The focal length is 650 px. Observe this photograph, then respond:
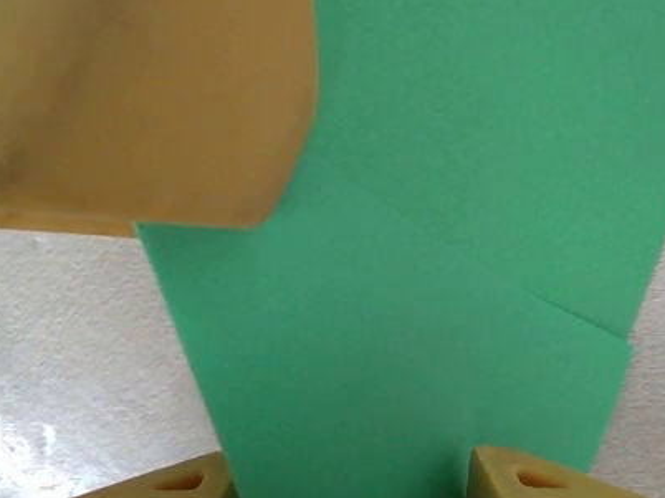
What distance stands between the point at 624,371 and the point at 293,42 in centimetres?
8.4

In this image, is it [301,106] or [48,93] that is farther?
[301,106]

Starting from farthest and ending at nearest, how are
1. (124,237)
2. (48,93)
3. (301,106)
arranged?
(124,237), (301,106), (48,93)

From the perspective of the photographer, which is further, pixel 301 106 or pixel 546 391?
pixel 546 391

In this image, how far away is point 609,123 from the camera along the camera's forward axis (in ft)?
0.352

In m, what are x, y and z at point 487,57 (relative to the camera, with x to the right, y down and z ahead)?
(0.024, -0.030, 0.101)

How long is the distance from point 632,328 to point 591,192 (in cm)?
2.4

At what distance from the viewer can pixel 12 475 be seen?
11.9 centimetres

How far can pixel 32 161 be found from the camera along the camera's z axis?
0.032 metres

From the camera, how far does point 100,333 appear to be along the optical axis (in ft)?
0.394

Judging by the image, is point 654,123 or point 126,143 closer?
point 126,143

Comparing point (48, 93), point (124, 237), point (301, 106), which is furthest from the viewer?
point (124, 237)

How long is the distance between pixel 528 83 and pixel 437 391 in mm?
51

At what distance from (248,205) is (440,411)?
0.050 metres

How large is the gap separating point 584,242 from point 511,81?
0.029 meters

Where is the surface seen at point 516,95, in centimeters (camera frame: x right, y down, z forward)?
(2.9, -2.5, 10.3)

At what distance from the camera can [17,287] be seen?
12.3cm

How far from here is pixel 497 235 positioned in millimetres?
104

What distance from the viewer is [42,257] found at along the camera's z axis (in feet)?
0.405

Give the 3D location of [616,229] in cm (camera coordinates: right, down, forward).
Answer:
(4.8, -0.3, 10.9)

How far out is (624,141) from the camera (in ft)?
0.355

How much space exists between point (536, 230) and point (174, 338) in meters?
0.066

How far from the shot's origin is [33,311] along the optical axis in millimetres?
122
